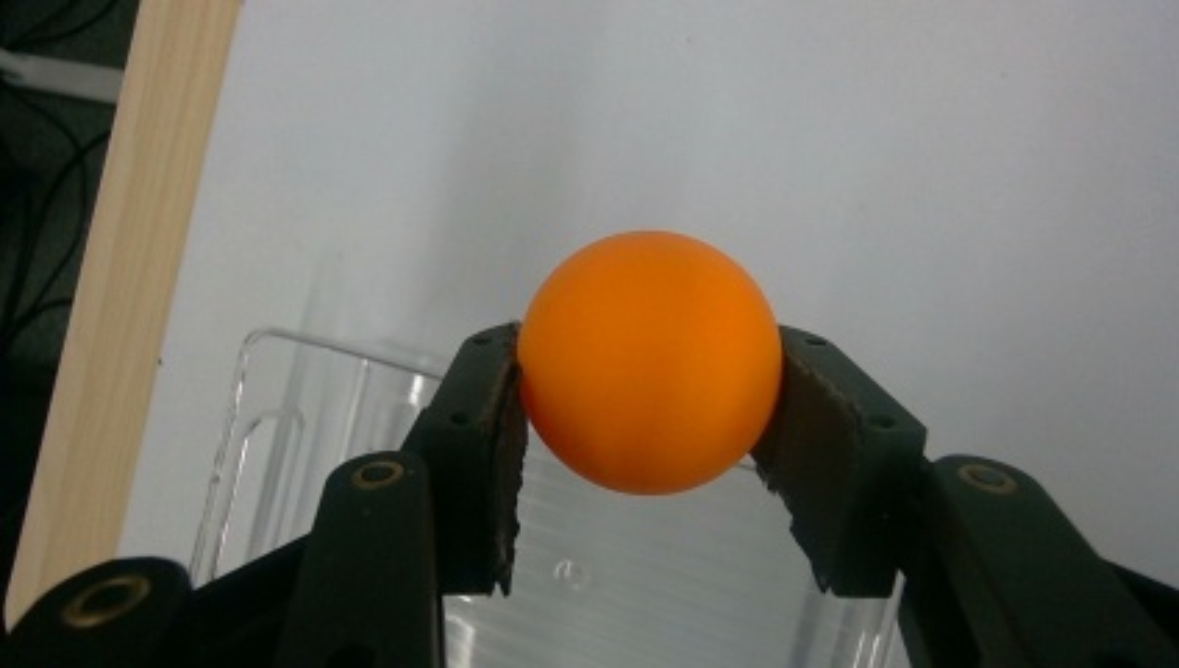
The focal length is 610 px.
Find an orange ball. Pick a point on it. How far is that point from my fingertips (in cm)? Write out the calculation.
Where the fingertips would meet: pixel (641, 374), depth ≈ 11.4 cm
Orange ball: pixel (649, 352), depth ≈ 7.2 cm
Forward = object depth - fingertip depth = 7.2 - 11.4 = -4.2 cm
Right of the fingertips ≈ -0.3 cm
Down from the fingertips ≈ -0.5 cm
Distance = sqrt(forward^2 + right^2 + down^2) = sqrt((-4.2)^2 + (-0.3)^2 + (-0.5)^2) = 4.2 cm
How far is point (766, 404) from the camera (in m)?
0.079
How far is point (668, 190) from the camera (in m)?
0.268
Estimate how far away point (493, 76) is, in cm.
29.0
